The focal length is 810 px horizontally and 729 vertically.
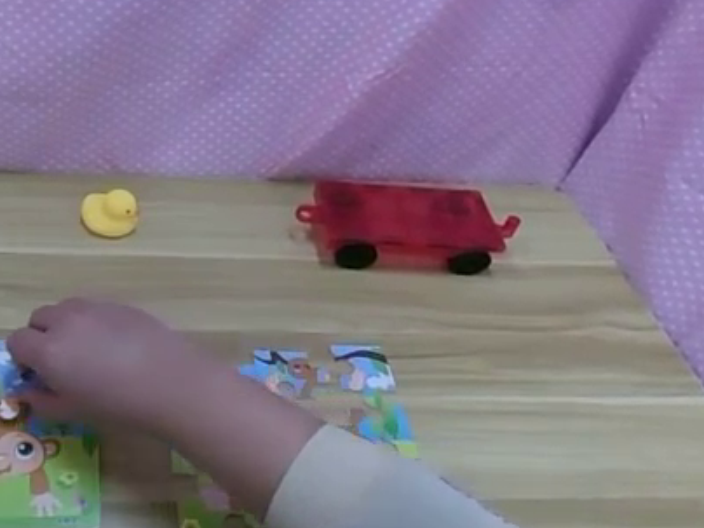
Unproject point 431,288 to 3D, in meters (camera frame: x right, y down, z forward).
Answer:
(0.063, 0.020, 0.737)

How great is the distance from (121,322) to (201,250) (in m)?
0.213

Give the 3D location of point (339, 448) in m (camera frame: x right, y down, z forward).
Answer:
(-0.009, 0.103, 0.452)

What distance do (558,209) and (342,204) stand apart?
23.3 cm

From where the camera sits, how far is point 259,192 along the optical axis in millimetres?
765

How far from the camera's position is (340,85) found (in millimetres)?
709

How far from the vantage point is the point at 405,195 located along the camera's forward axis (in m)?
0.756

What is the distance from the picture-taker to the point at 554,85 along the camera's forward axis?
0.772 m

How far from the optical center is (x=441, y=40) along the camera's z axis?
68.3cm

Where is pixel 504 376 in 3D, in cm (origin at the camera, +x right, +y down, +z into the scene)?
(10.9, 9.0, 69.4)

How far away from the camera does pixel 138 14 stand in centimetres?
58.2

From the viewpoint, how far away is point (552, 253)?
2.629ft

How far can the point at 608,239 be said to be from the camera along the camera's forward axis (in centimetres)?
82.9

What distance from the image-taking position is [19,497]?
510 millimetres
